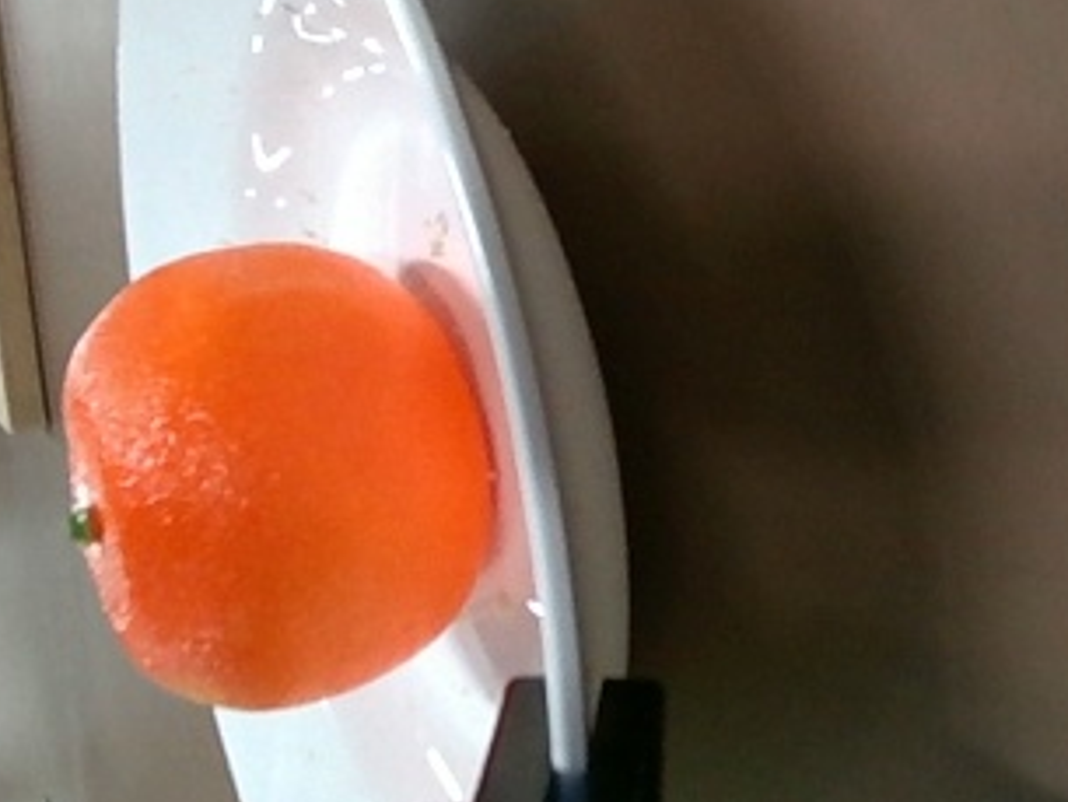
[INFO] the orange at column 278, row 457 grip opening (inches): 2
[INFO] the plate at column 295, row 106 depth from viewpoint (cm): 25
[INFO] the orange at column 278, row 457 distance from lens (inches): 7
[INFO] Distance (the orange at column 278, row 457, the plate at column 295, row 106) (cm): 9
